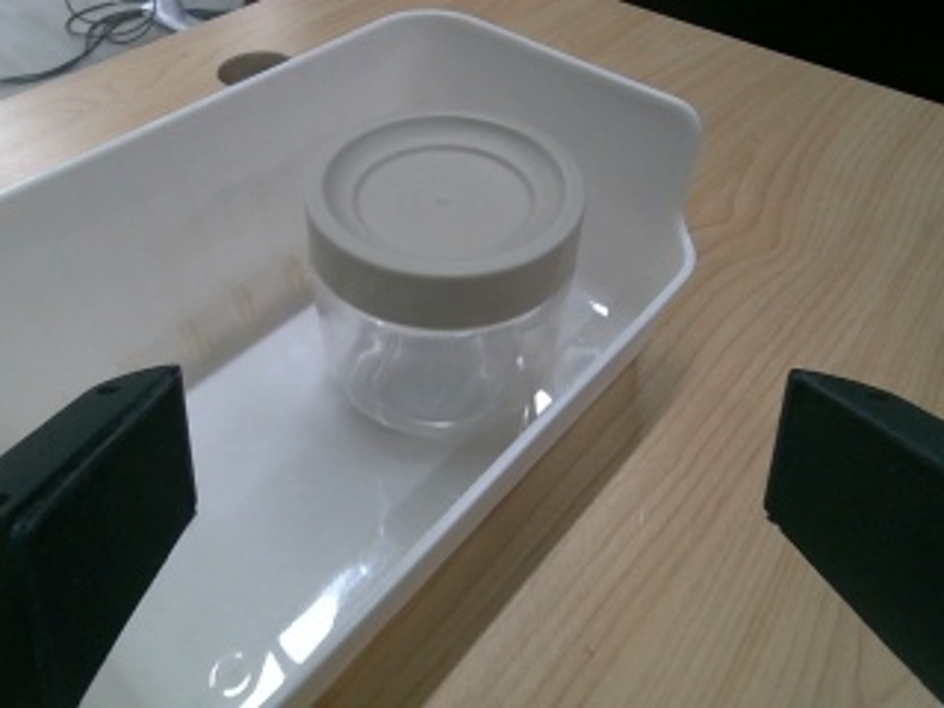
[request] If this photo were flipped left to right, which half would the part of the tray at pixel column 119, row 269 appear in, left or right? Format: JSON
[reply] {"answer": "right"}
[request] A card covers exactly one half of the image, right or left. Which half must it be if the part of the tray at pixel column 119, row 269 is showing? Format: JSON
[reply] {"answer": "right"}
